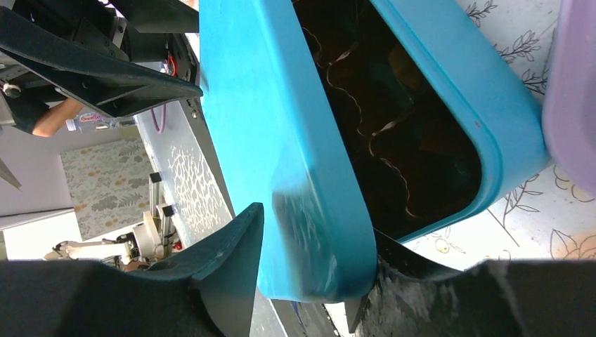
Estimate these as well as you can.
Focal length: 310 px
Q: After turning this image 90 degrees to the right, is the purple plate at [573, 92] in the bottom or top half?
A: bottom
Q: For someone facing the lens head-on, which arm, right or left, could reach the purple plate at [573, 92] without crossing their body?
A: left
